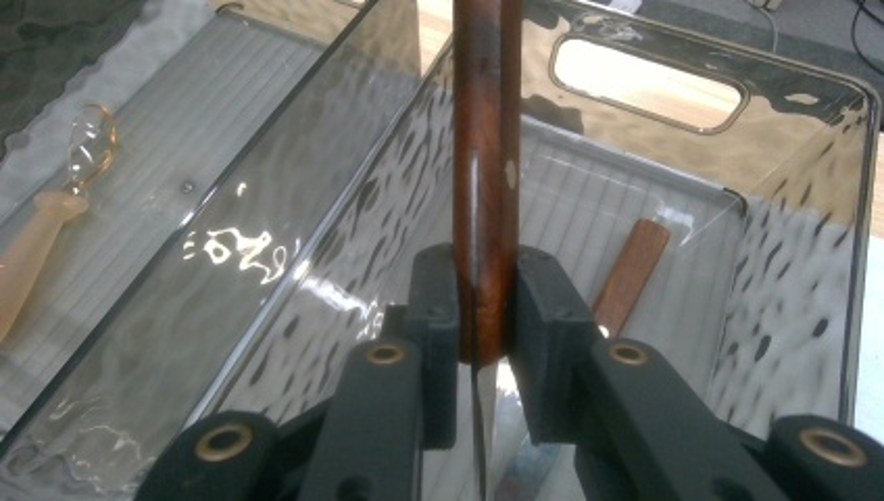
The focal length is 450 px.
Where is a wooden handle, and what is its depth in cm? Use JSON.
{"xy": [649, 236], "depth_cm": 20.2}
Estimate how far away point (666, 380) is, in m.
0.06
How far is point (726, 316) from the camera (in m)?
0.20
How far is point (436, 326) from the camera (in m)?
0.07
